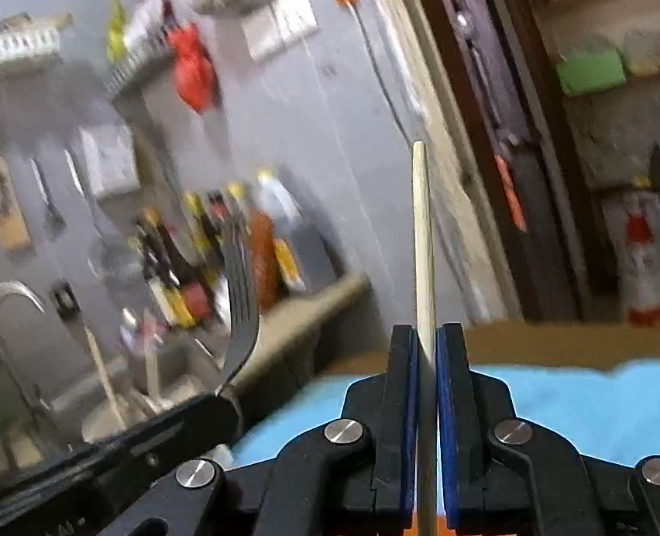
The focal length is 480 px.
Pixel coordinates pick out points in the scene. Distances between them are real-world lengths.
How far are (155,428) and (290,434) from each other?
31.8 centimetres

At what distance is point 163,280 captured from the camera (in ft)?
3.239

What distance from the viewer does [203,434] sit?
0.156m

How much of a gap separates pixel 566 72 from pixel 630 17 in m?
0.383

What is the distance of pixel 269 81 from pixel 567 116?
4.420 ft

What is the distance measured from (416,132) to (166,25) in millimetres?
652

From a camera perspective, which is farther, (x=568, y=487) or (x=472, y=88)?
(x=472, y=88)

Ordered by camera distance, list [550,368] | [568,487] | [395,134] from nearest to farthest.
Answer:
[568,487]
[550,368]
[395,134]

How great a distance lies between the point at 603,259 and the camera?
69.48 inches

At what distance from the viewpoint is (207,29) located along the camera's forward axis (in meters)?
0.916

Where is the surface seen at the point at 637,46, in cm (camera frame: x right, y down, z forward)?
(114.5, -83.1, 138.3)

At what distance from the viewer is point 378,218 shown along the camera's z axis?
2.779 ft

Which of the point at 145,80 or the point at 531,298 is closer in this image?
the point at 531,298

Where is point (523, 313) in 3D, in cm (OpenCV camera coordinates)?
(35.4, 9.0, 83.1)

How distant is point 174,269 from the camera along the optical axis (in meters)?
0.967

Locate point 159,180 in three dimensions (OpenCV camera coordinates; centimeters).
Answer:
(-44.0, -20.9, 115.1)

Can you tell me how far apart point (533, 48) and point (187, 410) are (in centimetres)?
180.2

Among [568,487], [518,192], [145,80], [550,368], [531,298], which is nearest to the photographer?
[568,487]

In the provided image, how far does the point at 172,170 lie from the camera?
1173 millimetres

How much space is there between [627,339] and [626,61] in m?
1.599

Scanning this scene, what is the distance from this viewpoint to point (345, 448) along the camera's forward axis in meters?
0.080

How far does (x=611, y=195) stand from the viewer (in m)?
1.658

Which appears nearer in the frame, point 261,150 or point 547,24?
point 261,150
